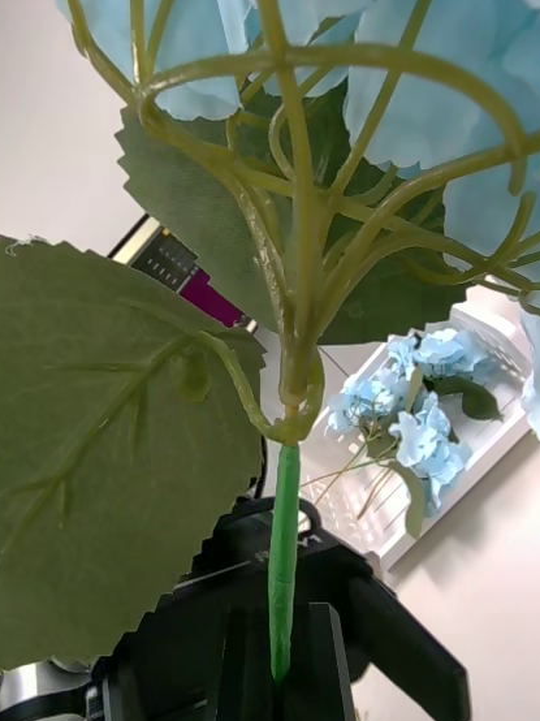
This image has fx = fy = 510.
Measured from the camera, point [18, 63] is 189.9 centimeters away.
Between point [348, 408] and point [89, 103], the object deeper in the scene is point [89, 103].
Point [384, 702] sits 54.6 centimeters from the camera.
